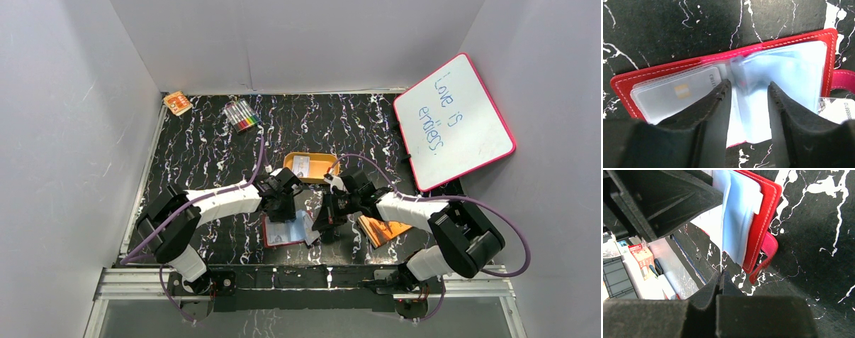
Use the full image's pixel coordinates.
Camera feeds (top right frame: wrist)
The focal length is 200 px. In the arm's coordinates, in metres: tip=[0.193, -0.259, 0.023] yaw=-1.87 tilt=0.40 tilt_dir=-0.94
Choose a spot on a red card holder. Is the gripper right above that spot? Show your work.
Red card holder: pixel (809, 42)
Spot straight below the gripper: (748, 84)
Error right in the image ≈ 0.046 m
Error up in the image ≈ 0.028 m
Image right, in the arm's axes = (cos(yaw), sin(yaw)) = (cos(-1.87), sin(-1.87)) = (-0.295, -0.956)
Image up, in the arm's axes = (-sin(yaw), cos(yaw)) = (0.956, -0.295)
Move = error right * image right + error up * image up = 0.046 * (-0.295, -0.956) + 0.028 * (0.956, -0.295) = (0.013, -0.052) m
New position = tip + move = (0.193, -0.259) + (0.013, -0.052) = (0.206, -0.311) m
Distance to move = sqrt(0.013^2 + (-0.052)^2) = 0.054 m
Lined up (within 0.02 m)? 0.054 >= 0.02, so no
